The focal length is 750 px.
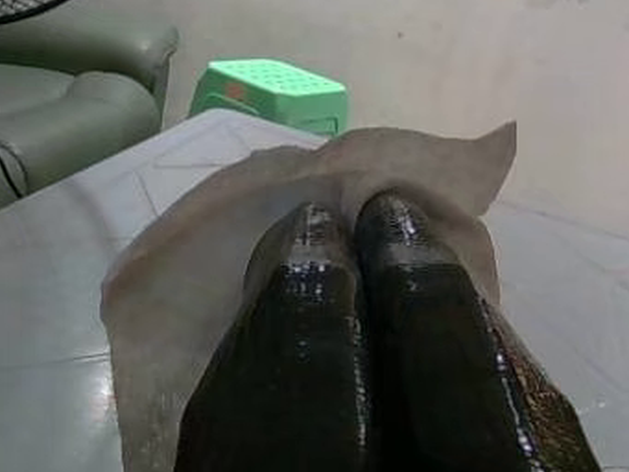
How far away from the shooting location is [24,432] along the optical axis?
0.279 m

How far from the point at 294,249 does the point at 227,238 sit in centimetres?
3.7

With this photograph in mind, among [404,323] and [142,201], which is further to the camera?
[142,201]

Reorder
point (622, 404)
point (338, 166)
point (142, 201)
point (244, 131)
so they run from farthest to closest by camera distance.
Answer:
point (244, 131), point (142, 201), point (622, 404), point (338, 166)

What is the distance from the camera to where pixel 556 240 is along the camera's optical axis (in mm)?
588

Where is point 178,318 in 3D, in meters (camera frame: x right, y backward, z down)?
(-0.021, -0.115, 0.012)

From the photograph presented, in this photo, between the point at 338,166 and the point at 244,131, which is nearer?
the point at 338,166

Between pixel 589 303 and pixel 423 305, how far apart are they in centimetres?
46.6

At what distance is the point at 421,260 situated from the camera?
0.246 ft

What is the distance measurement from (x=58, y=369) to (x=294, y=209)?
0.251 metres

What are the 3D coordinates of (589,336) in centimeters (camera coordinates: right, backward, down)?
(16.2, -45.6, 5.9)

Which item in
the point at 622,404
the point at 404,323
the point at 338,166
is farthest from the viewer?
the point at 622,404

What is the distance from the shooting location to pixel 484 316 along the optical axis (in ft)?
0.227

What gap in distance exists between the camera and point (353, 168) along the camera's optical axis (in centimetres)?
10.5

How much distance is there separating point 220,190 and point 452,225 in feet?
0.118

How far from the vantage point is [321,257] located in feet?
0.247

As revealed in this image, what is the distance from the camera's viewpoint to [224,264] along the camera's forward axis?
11.3 centimetres

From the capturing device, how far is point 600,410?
0.382 metres

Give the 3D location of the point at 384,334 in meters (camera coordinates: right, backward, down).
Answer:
(0.006, -0.068, 0.009)

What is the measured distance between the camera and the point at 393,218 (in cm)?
8.8

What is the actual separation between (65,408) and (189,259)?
20.9 cm
